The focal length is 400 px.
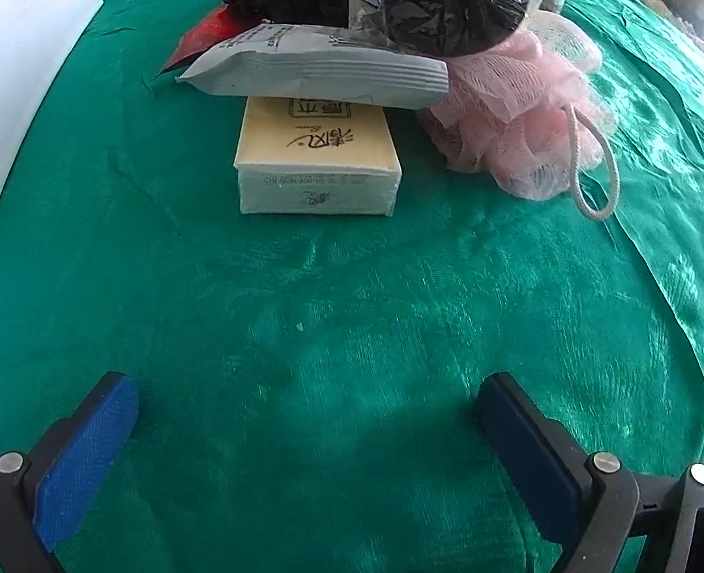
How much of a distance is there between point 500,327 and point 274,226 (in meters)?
0.086

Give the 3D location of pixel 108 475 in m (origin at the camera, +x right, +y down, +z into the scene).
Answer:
(-0.067, 0.056, 0.090)

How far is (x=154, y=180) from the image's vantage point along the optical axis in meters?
0.146

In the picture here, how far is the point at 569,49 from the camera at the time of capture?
0.438ft

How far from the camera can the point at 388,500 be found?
0.098 meters

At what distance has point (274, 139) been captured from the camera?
12.6 centimetres

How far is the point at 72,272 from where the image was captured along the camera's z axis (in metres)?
0.121

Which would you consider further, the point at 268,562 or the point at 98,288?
the point at 98,288

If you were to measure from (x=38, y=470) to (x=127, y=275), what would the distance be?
81mm

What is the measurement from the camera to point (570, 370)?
0.122m

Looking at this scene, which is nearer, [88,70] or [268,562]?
[268,562]

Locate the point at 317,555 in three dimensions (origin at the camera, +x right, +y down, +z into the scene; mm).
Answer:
(-7, 71, 88)

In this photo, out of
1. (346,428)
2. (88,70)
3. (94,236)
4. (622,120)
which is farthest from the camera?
(622,120)

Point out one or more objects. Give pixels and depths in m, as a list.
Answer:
- green tablecloth (300, 308): 0.124 m
- cream tissue pack (317, 151): 0.124 m
- grey wipes pack (320, 63): 0.111 m
- pink bath pouf (528, 106): 0.122 m

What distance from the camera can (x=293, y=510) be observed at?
94 mm

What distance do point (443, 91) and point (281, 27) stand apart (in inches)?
2.61

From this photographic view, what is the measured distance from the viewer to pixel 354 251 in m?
0.137

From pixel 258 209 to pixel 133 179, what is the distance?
6.3cm
